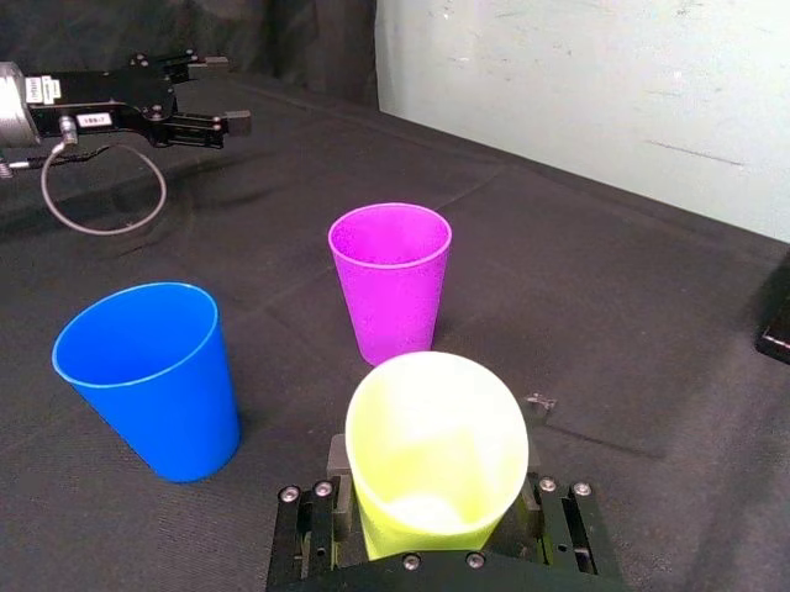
**What gripper opening do I need for the blue cup at (156,375) in mm?**
59 millimetres

**If you measured the blue cup at (156,375) with a tape, what would you get along its longest side in mm?**
90 millimetres

**What distance is the purple cup at (390,276) from the camera at in mm?**
231 millimetres

**If I drew a straight line from the purple cup at (390,276) to the blue cup at (156,375), how long would it be in mm?**
108 millimetres

